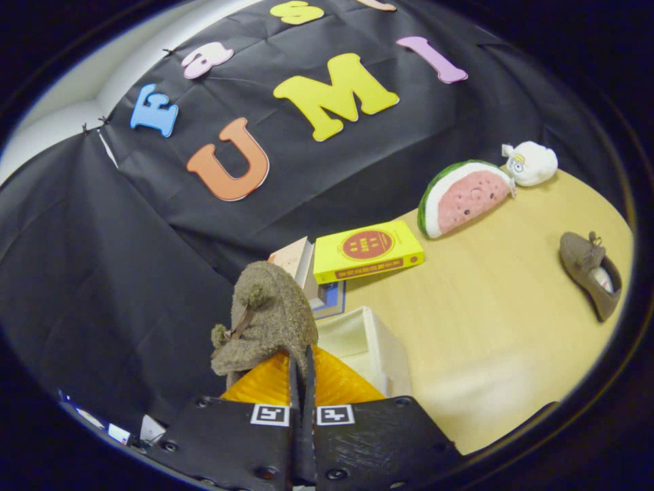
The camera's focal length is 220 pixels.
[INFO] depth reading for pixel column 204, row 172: 30 inches
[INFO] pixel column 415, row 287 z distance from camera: 18 inches
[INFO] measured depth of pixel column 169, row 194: 31 inches
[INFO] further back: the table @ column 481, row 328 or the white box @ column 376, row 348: the table
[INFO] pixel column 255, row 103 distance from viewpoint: 24 inches
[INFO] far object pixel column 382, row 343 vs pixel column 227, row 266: pixel column 227, row 266
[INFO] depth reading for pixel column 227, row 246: 37 inches
